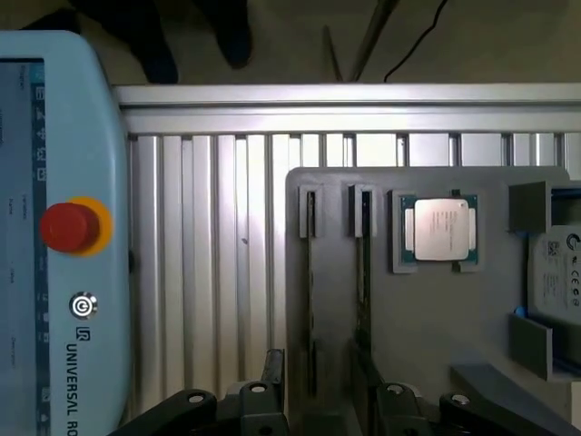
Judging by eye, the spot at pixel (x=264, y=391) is 10.0 cm from the camera.
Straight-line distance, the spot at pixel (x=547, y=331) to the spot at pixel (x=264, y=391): 20.8 cm.
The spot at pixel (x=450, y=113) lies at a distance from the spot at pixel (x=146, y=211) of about 24.0 cm.
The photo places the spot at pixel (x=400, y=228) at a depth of 24.7 cm.
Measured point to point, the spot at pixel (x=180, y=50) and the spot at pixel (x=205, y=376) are 109.3 cm apart.
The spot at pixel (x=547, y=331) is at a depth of 22.0 cm.
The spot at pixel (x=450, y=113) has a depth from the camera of 26.8 cm.
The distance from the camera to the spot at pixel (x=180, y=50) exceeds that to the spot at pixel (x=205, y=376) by 83.6 cm.
